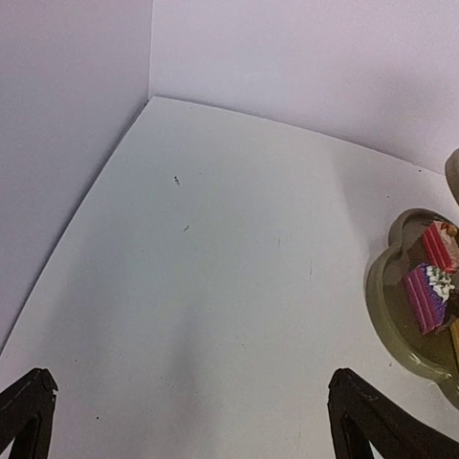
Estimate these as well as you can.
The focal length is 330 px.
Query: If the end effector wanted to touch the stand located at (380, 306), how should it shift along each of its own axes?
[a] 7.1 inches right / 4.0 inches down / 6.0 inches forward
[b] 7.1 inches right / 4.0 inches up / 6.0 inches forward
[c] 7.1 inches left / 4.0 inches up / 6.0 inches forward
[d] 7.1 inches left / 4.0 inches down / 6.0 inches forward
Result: a
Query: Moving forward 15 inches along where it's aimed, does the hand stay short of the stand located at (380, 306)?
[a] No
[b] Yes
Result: a
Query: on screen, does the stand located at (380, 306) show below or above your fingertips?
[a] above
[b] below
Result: a
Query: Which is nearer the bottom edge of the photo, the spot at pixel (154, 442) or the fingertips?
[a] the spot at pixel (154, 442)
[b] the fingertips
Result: a
